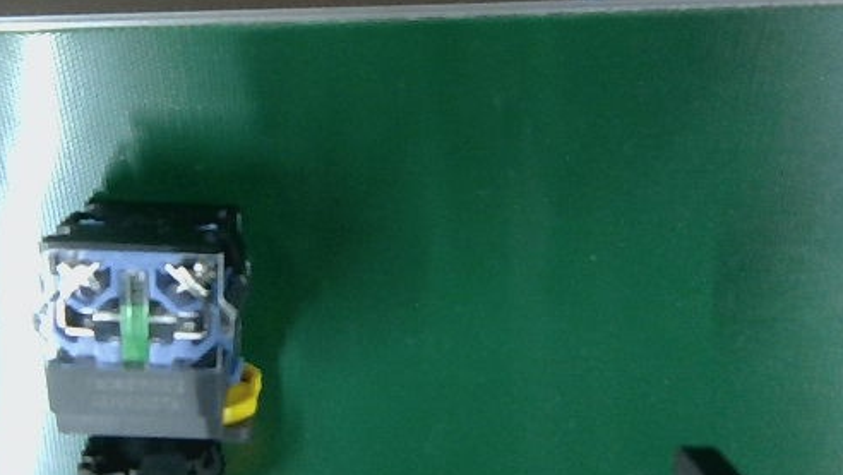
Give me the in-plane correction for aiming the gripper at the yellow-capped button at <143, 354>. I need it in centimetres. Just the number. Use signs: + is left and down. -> +5.6, -2.5
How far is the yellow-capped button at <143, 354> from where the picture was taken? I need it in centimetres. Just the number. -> 15.5
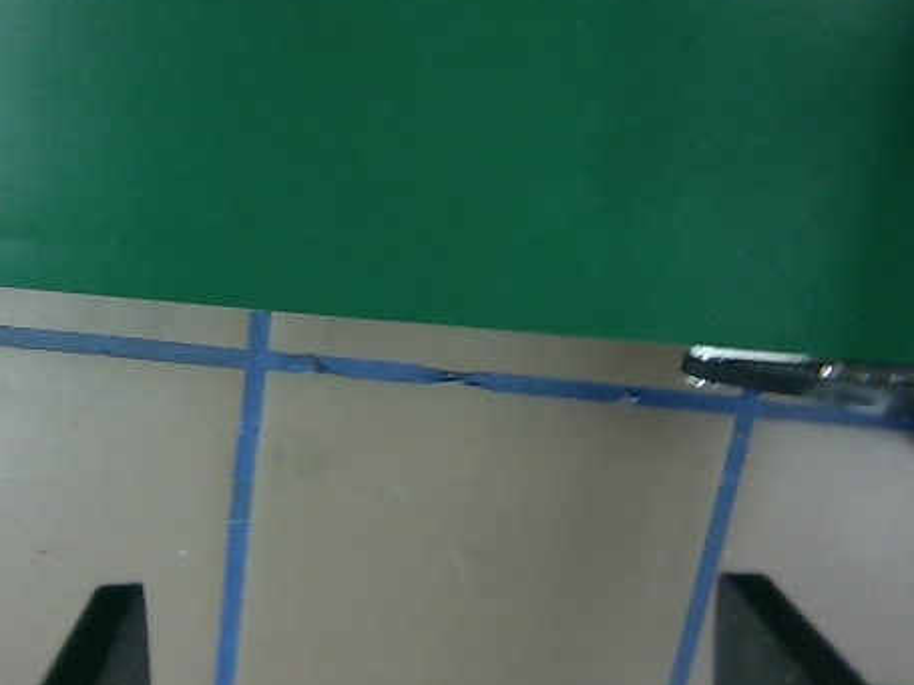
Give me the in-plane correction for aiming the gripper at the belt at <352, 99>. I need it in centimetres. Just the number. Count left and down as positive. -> +1.4, -10.0
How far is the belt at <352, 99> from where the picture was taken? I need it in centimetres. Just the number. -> 33.2
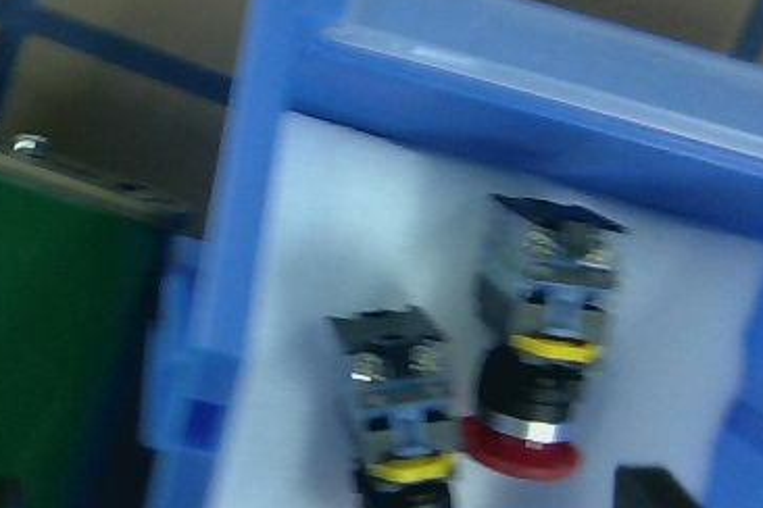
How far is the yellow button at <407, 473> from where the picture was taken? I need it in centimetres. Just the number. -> 27.0
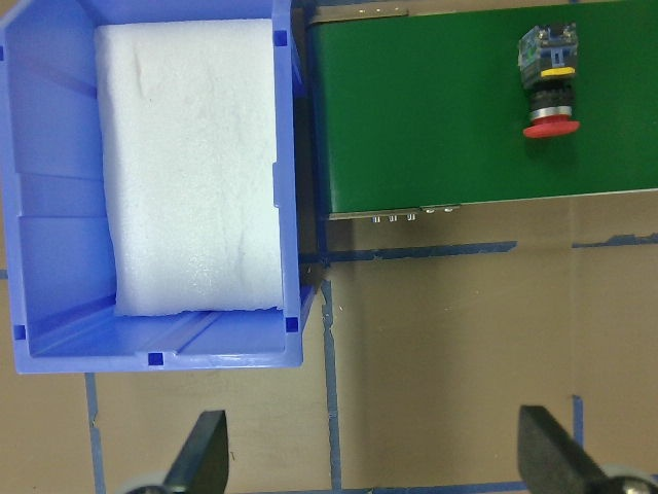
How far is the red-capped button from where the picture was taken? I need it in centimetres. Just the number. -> 35.7
